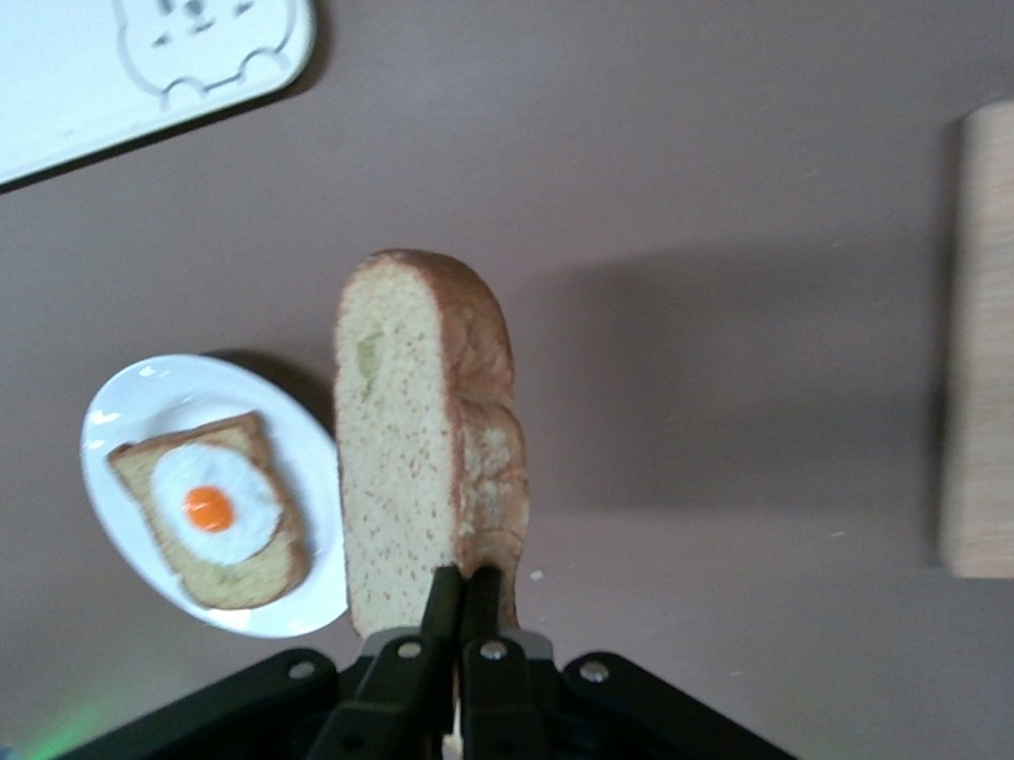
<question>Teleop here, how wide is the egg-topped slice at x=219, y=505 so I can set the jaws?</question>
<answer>9.1 cm</answer>
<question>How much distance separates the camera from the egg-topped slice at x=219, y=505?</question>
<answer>41.4 cm</answer>
